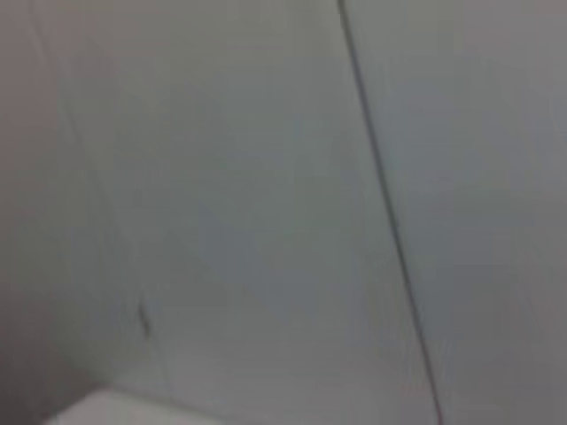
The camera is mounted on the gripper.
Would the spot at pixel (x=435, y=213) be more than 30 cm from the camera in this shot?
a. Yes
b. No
a
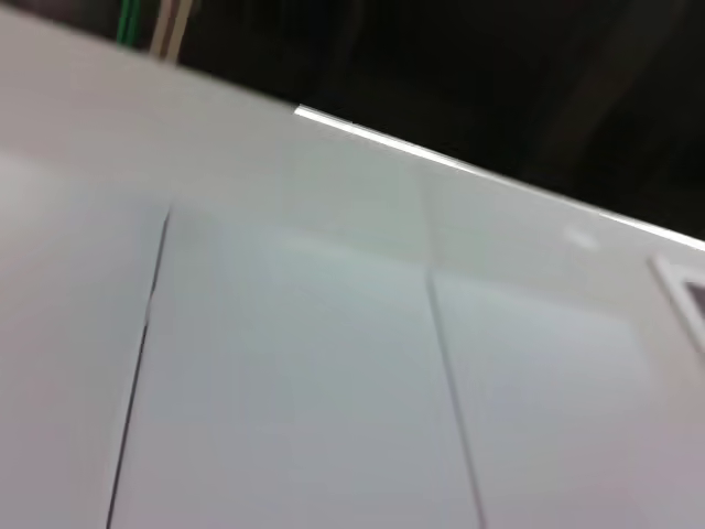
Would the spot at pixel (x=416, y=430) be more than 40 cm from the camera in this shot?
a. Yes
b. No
a
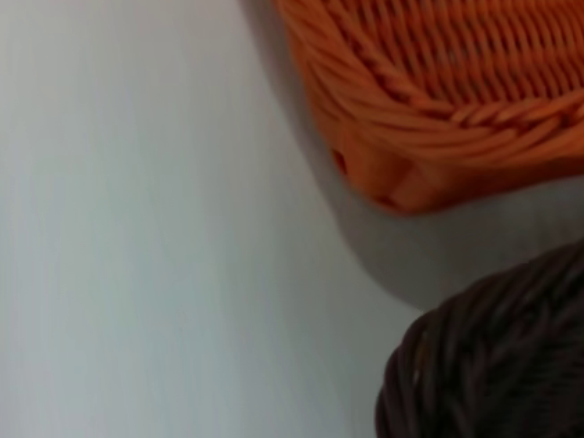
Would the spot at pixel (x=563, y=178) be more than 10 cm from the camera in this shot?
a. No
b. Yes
b
